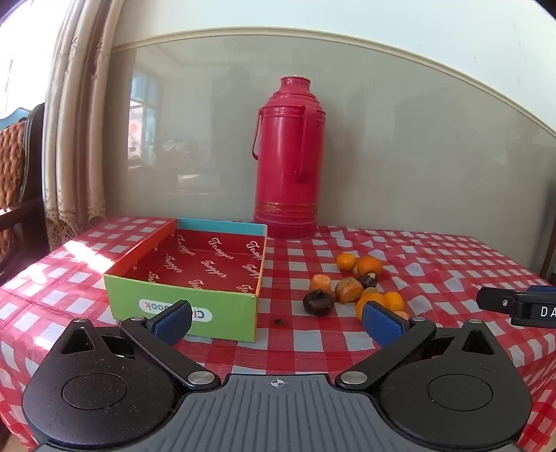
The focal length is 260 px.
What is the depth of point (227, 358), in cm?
22.3
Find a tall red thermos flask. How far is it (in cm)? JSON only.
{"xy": [290, 123], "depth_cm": 48.7}
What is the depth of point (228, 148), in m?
0.654
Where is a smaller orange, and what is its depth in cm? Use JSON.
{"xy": [346, 261], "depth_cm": 42.1}
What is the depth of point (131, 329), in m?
0.080
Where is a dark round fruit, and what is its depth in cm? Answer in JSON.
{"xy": [317, 301], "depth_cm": 30.0}
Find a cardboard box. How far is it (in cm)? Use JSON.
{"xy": [205, 263], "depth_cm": 41.2}
